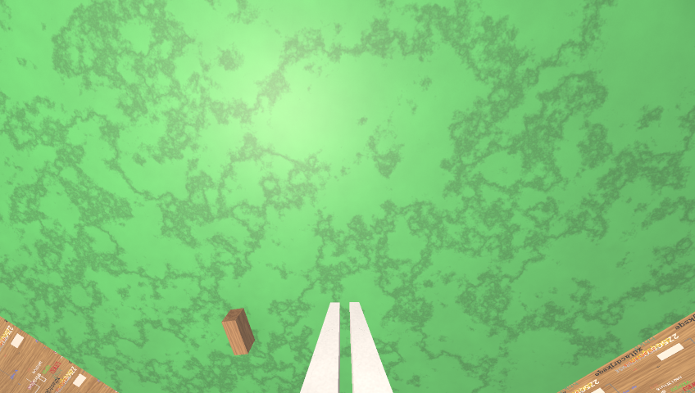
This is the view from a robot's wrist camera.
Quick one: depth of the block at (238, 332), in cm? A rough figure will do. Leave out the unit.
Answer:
33
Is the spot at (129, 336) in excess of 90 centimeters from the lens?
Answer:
No.
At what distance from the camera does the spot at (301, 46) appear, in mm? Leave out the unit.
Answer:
254
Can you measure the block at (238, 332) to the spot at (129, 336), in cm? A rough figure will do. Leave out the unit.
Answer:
19
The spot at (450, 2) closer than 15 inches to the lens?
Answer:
Yes.
